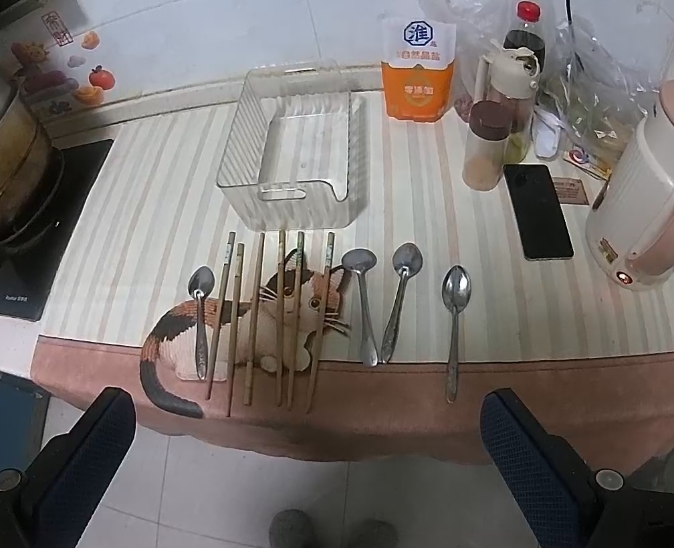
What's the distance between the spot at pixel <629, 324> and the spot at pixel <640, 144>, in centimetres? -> 23.0
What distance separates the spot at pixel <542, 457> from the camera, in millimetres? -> 80
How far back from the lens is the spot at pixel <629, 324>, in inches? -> 17.4
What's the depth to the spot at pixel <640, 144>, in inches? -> 13.6
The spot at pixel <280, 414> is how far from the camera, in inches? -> 17.8
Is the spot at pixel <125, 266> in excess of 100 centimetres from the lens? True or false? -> false
